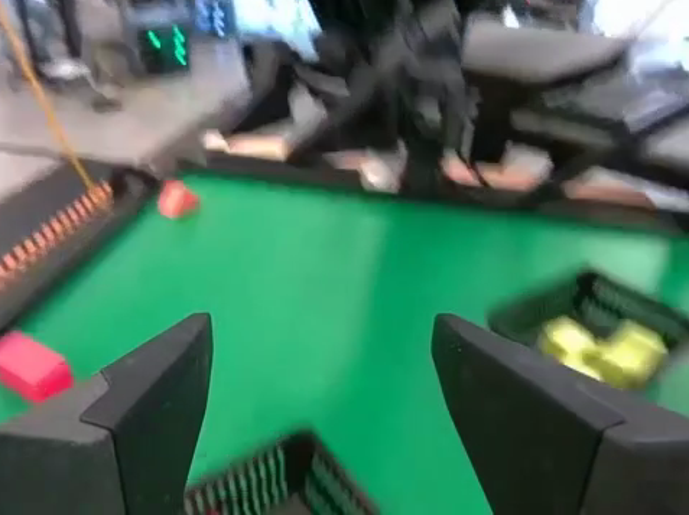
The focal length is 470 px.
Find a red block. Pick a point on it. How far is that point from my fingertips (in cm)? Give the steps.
Where the fingertips would meet: pixel (323, 342), depth ~ 11.0 cm
Red block: pixel (31, 368), depth ~ 36.4 cm
Forward = object depth - fingertip depth = 36.4 - 11.0 = 25.4 cm
Right of the fingertips ~ -20.5 cm
Down from the fingertips ~ 6.6 cm
Distance = sqrt(forward**2 + right**2 + down**2) = sqrt(25.4**2 + (-20.5)**2 + 6.6**2) = 33.3 cm
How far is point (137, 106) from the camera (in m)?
3.84
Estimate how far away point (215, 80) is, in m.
4.58
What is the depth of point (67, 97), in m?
3.97
